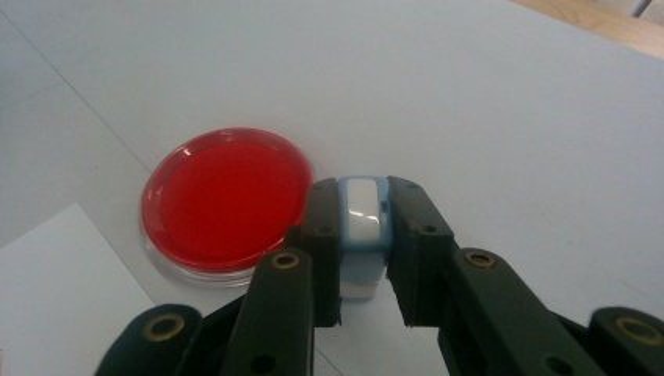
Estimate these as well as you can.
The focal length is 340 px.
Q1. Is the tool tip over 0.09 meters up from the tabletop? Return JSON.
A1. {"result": false}

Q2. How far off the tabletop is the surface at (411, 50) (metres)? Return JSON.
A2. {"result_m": 0.000}

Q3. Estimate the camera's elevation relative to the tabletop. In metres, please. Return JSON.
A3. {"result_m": 0.139}

